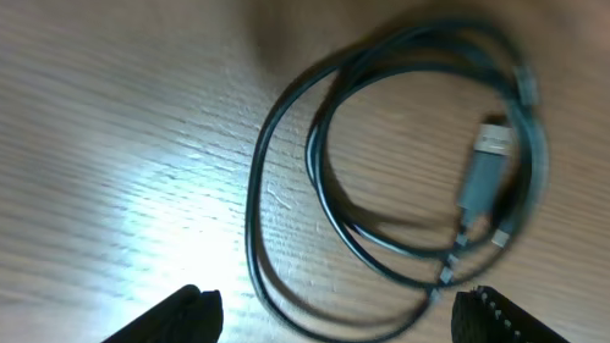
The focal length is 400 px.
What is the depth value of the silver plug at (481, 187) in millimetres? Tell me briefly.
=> That's 170mm.
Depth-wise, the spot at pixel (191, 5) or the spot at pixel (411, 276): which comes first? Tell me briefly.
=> The spot at pixel (191, 5) is the nearer one.
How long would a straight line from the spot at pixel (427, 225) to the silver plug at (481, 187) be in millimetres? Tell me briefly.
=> About 30mm.
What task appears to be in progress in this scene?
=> The gripper appears to be positioned to pick up or handle a dark cable lying on a surface.
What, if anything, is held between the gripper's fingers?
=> Nothing
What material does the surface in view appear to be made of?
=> Wood or a wood-like material
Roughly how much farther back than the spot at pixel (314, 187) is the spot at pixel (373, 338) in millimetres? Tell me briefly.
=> The spot at pixel (373, 338) sits 34mm further back.
